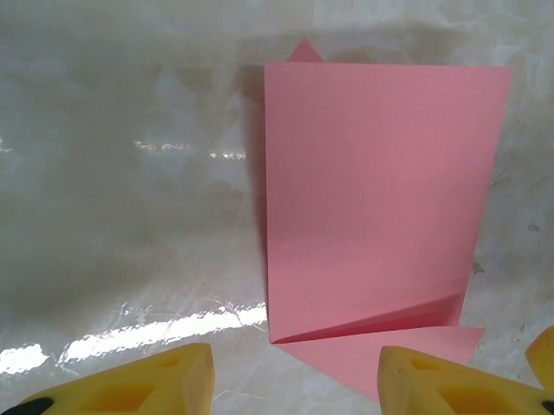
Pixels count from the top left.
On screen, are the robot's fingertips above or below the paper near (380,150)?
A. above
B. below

B

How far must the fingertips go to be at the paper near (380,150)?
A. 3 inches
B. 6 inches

A

